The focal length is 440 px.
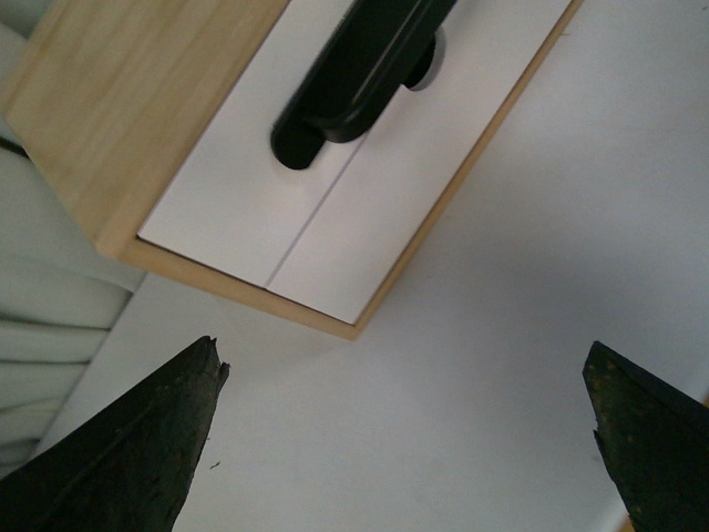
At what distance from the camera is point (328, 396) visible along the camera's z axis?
364 millimetres

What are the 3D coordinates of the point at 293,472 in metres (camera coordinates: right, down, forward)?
(-0.050, 0.171, 0.359)

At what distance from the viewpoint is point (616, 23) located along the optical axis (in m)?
0.327

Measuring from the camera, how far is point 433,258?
352mm

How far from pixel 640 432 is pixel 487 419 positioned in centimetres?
22.6

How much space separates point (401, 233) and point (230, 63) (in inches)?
7.02

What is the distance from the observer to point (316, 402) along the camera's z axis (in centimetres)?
36.8

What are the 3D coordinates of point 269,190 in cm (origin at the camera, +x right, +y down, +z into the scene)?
(-4.3, -4.1, 22.7)

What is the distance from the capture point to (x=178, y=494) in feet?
0.272

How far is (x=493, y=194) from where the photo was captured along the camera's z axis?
342 mm

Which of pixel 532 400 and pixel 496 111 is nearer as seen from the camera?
pixel 532 400

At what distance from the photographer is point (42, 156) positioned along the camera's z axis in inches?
10.98

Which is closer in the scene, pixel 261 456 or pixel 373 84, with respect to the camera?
pixel 373 84

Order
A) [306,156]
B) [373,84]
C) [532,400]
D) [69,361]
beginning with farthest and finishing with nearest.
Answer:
[69,361] → [532,400] → [306,156] → [373,84]

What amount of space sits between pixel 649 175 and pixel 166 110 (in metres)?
0.297

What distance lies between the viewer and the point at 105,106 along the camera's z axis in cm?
24.9

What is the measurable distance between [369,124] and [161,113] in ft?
0.326

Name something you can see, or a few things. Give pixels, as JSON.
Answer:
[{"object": "handle", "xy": [355, 78]}]
